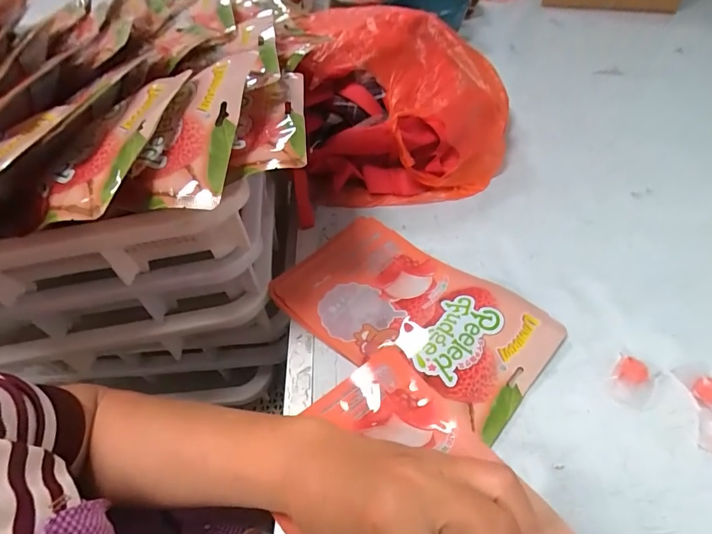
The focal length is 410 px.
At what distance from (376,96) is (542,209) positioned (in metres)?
0.26

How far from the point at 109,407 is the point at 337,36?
0.50 metres

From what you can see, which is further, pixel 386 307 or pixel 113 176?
pixel 386 307

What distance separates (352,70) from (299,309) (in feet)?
1.04

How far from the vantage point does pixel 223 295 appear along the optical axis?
0.42 meters

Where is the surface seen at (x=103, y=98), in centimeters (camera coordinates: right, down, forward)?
(-21.6, -14.4, 35.0)

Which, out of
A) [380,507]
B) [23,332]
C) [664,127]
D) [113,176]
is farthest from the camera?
[664,127]

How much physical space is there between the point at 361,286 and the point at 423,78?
30.3 cm

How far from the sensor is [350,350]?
1.299ft

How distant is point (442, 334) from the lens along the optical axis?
38.2 cm

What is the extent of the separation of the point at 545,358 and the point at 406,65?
1.315ft

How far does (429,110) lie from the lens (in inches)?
20.09

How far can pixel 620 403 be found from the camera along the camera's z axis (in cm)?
33.7

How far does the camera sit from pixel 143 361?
0.51 meters

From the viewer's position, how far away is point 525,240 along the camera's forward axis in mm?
484

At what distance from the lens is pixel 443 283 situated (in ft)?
1.43

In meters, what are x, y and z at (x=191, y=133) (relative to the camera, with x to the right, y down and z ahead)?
(-0.122, -0.099, 0.304)

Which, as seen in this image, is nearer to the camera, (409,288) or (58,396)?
(58,396)

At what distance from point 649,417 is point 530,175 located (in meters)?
0.34

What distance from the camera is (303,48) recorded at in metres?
0.40

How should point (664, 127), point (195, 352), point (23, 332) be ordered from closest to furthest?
point (23, 332) < point (195, 352) < point (664, 127)

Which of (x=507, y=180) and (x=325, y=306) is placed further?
(x=507, y=180)

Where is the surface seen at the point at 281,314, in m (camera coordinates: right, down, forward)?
(-0.086, 0.054, 0.472)
